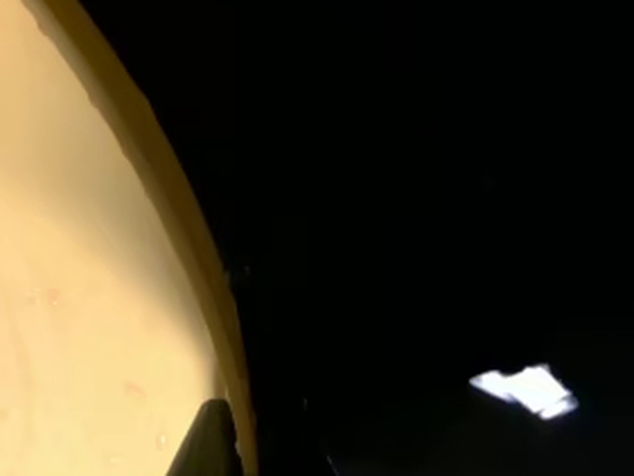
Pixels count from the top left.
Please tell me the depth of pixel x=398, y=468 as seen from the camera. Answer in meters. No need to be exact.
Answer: 0.10 m.
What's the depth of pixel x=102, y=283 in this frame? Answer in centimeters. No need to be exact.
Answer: 10 cm.
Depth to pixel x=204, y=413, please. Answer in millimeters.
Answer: 86 mm.
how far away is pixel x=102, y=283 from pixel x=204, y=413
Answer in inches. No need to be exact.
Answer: 1 in.
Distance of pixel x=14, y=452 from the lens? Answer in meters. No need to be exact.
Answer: 0.11 m.
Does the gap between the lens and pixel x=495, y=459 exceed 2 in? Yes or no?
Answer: Yes.
